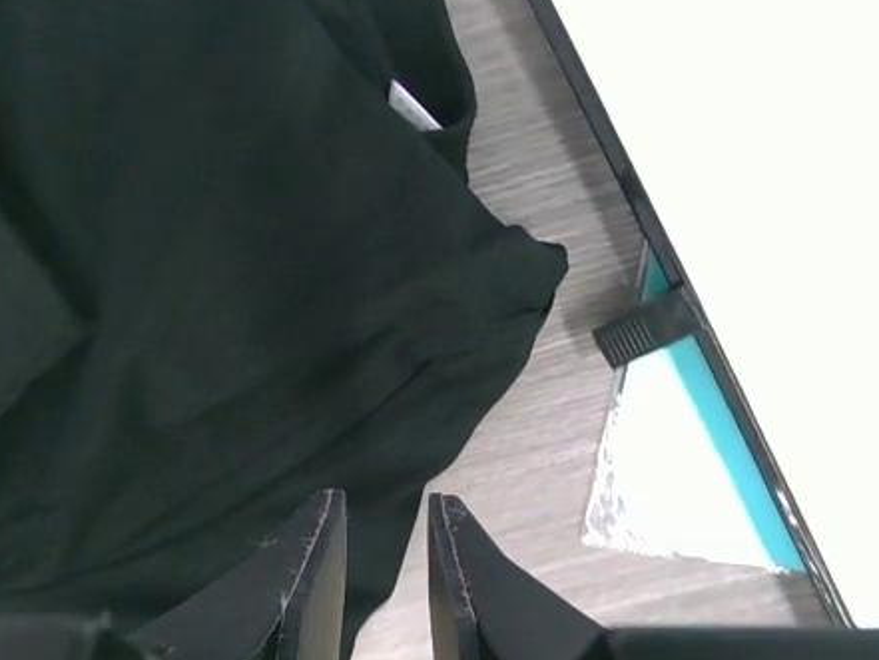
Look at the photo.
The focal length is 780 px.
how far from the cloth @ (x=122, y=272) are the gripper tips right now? 5.4 inches.
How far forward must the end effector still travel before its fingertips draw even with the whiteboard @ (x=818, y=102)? 4.2 inches.
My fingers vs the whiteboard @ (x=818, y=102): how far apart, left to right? 4.3 inches right.
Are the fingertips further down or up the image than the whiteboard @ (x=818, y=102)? Down.
